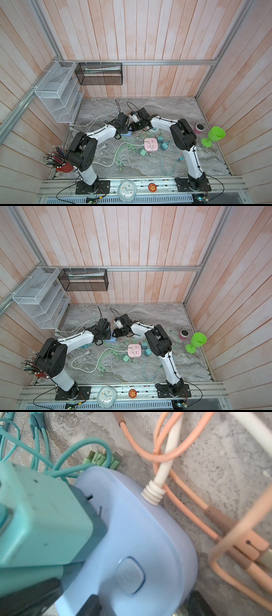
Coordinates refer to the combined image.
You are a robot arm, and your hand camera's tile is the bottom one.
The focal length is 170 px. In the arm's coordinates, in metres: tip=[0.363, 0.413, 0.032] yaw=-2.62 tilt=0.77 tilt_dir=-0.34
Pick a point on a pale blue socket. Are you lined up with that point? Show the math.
Pale blue socket: at (141, 529)
Going straight down, the gripper lands at: (139, 602)
Gap right in the picture ≈ 0.008 m
Gap up in the picture ≈ 0.039 m
Picture right, in the arm's axes = (cos(yaw), sin(yaw)) = (cos(-2.62), sin(-2.62)) = (-0.867, -0.498)
Picture up, in the arm's axes = (-sin(yaw), cos(yaw)) = (0.498, -0.867)
Move = gap right × picture right + gap up × picture up = 0.008 × (-0.867, -0.498) + 0.039 × (0.498, -0.867) = (0.012, -0.038) m
New position = tip + move = (0.363, 0.413) + (0.012, -0.038) = (0.375, 0.375) m
Length of the move = √(0.012² + (-0.038)²) = 0.040 m
Lined up (within 0.02 m)? 0.040 ≥ 0.02, so no
